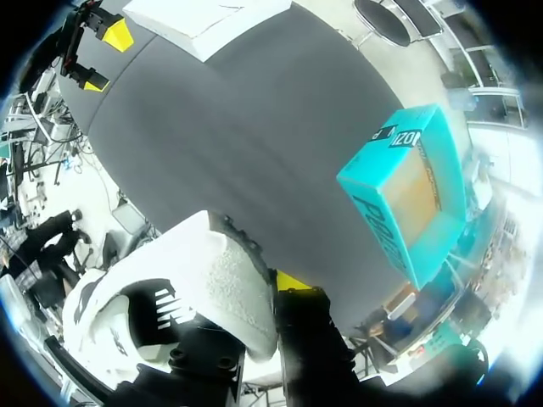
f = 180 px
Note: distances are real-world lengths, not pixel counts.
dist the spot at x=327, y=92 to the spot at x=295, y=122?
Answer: around 11.1 centimeters
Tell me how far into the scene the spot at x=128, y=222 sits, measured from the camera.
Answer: around 89.3 centimeters
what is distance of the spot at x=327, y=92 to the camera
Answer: around 32.8 centimeters
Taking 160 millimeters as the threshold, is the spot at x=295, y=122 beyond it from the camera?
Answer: yep
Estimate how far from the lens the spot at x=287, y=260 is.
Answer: around 43.6 centimeters
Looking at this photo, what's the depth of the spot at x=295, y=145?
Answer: around 36.0 centimeters
